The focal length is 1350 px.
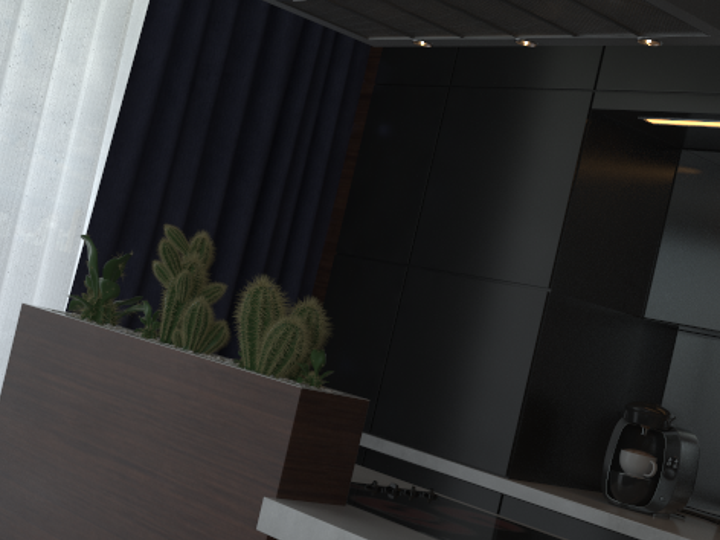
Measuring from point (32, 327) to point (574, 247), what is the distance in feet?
5.58

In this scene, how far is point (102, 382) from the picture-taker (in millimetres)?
2875

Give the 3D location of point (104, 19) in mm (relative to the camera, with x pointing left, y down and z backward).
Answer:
(785, -774, -4084)

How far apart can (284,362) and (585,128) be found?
1782 millimetres

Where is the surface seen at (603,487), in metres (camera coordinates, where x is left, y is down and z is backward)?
(-0.70, 0.63, -4.00)

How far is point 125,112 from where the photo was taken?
4.09m

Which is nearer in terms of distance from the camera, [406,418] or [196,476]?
[196,476]

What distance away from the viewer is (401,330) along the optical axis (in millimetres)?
4392

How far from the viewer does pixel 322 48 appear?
4.62m

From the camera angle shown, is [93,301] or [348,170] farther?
[348,170]

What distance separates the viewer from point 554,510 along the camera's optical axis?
12.5 feet

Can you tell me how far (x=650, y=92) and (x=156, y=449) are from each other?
193 cm

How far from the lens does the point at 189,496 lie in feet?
8.51

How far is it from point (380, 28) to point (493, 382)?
4.21ft

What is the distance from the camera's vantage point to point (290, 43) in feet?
14.6

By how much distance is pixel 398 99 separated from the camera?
4.61 meters

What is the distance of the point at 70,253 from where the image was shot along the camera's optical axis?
4.05 m

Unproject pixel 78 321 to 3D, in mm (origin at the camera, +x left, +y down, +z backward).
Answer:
(632, 115, -2987)

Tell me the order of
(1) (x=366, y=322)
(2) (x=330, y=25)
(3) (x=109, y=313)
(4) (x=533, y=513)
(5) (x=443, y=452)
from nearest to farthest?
1. (3) (x=109, y=313)
2. (2) (x=330, y=25)
3. (4) (x=533, y=513)
4. (5) (x=443, y=452)
5. (1) (x=366, y=322)

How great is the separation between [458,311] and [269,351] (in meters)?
1.77

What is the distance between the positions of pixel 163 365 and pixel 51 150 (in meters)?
1.49

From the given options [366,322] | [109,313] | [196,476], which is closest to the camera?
[196,476]
